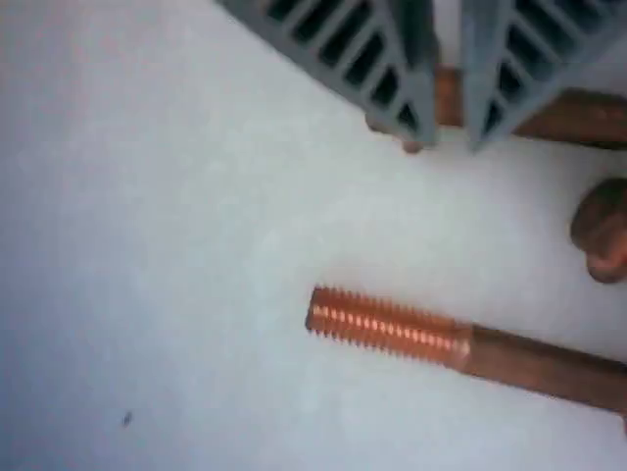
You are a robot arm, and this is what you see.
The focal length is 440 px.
Need to know the nearer one: the spot at (105, 112) or the spot at (275, 367).

the spot at (275, 367)

Measure the spot at (105, 112) to the spot at (204, 303), straight line.

9.4 centimetres

What's the range from the camera to the spot at (204, 303)?

17.3 centimetres

